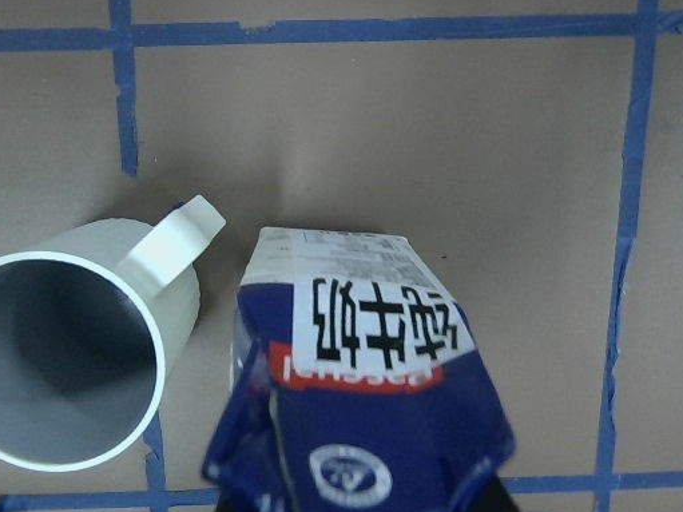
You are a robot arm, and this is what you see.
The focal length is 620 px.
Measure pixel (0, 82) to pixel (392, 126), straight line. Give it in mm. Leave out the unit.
186
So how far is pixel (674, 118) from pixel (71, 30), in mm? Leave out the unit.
290
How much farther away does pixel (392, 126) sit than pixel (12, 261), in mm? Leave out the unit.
93
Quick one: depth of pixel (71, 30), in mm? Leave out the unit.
281
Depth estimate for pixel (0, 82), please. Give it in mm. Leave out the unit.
284
